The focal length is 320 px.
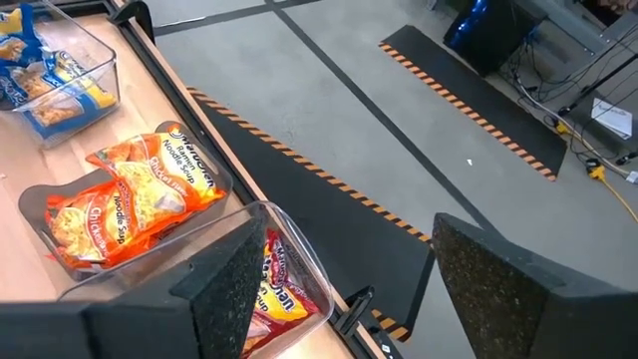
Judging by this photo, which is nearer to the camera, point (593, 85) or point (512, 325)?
point (512, 325)

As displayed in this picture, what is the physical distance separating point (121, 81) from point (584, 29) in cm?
272.0

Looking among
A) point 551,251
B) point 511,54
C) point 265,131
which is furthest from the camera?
point 511,54

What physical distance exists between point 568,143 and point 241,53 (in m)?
2.352

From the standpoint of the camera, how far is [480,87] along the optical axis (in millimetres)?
2354

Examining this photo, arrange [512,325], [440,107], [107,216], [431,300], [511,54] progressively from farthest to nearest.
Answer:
[511,54]
[440,107]
[431,300]
[107,216]
[512,325]

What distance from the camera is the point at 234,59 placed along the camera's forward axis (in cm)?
180.2

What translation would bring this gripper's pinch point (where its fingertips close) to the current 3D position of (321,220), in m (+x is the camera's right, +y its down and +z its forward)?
(0.005, 0.173, 1.328)

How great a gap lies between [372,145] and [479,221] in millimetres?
709

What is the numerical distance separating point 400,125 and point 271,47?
901 millimetres

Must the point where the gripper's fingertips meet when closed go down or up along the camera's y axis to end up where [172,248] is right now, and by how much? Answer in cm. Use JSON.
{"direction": "down", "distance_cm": 7.1}

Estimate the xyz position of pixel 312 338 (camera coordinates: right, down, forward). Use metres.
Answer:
(-0.007, 0.213, 0.427)

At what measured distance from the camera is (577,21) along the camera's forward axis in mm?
2098

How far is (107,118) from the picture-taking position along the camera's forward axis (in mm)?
501

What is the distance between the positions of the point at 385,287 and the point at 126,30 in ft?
4.099

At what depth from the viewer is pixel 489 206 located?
1.802 m

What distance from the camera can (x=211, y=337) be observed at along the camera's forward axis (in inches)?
2.60

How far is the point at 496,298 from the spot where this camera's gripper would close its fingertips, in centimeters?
4.8

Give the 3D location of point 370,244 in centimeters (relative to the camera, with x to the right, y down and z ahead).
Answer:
(23.5, 30.0, 144.8)

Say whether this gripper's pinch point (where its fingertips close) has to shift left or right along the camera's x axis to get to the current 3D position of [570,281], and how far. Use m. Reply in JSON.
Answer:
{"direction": "right", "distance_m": 0.038}

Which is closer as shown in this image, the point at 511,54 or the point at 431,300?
the point at 431,300

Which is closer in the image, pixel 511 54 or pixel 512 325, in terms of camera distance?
pixel 512 325

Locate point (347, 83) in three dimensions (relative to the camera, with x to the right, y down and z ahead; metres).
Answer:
(0.181, -0.577, 1.976)

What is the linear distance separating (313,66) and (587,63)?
1.919 m

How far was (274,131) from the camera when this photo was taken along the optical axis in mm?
1632

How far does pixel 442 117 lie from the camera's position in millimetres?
2069

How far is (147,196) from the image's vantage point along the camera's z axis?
369 millimetres
